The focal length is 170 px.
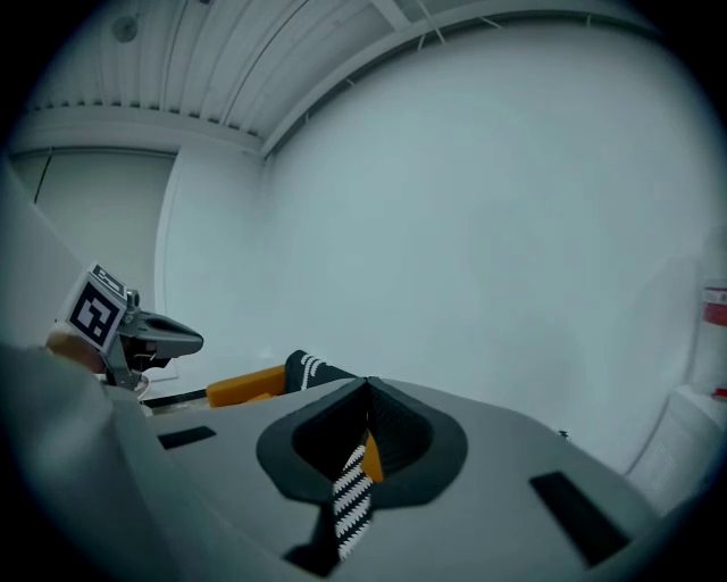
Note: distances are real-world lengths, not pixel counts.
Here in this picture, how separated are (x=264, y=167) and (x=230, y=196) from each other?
55.1cm

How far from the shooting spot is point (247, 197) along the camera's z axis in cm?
145.8

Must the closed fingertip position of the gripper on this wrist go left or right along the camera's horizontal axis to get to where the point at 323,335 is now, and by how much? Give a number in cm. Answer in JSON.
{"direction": "left", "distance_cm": 25.2}

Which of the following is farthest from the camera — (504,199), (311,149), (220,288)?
(220,288)

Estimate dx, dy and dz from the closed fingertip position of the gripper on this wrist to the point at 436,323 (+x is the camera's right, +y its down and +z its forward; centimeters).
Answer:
(25.3, 6.2, 47.3)

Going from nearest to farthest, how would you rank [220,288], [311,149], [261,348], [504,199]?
[504,199] → [311,149] → [220,288] → [261,348]

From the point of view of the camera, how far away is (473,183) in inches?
18.84

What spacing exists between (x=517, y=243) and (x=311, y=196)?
1.145 meters

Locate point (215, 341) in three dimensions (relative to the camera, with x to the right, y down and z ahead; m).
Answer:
(-1.404, 0.466, 1.247)

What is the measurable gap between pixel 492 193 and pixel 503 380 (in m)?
0.602

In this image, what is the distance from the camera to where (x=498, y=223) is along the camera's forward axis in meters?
0.441

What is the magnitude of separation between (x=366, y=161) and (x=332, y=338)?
960 millimetres

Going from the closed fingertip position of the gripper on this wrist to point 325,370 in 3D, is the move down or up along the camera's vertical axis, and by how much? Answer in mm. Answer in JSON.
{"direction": "down", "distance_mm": 397}

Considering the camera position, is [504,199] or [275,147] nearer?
[504,199]

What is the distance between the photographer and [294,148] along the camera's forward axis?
1236 millimetres

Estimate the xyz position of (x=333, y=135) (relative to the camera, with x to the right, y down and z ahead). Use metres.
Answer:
(-0.232, -1.061, 0.927)

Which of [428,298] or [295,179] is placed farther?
[295,179]

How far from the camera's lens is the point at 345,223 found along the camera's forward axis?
0.851 meters

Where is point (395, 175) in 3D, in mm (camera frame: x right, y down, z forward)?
(126, -510, 671)

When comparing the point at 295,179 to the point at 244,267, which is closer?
the point at 295,179

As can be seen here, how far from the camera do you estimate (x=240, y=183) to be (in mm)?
1385

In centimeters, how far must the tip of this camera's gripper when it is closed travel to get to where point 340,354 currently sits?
83.7

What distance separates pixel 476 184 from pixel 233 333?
6.678ft

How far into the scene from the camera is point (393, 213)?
68.5 centimetres

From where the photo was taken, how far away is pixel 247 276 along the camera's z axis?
58.54 inches

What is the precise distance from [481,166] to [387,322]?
68.7 cm

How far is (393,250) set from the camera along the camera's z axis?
0.689 meters
